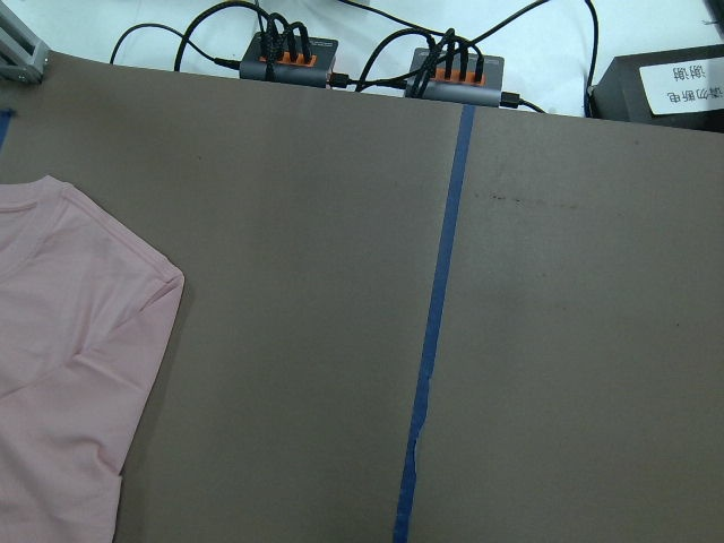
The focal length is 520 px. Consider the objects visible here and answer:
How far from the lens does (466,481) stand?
36.4 centimetres

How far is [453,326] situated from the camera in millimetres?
390

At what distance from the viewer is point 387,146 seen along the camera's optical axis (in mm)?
429

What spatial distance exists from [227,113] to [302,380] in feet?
0.77

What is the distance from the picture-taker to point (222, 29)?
596 mm

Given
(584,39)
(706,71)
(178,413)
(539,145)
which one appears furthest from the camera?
(584,39)

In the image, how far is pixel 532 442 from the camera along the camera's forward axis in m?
0.37

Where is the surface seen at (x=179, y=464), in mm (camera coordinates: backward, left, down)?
(-382, 135, 142)

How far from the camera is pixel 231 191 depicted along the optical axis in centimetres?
43.0

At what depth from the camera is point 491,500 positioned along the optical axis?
1.182 ft

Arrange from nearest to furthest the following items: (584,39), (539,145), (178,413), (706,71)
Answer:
1. (178,413)
2. (539,145)
3. (706,71)
4. (584,39)

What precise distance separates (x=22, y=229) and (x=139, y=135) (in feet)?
0.41

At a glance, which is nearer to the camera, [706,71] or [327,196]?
[327,196]

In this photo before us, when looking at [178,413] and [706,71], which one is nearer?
[178,413]

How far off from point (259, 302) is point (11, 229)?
225mm

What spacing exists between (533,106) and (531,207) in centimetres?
17.7

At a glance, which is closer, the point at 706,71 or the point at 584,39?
the point at 706,71

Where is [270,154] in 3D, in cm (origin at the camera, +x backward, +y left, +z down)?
(-43.5, 7.7, -9.6)

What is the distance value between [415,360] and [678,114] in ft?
1.04

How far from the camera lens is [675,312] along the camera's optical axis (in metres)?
0.38

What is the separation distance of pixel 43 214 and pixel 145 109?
12.3 cm

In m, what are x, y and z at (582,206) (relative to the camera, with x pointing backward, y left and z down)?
(-0.405, -0.169, -0.049)

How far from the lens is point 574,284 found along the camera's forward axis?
39.1cm
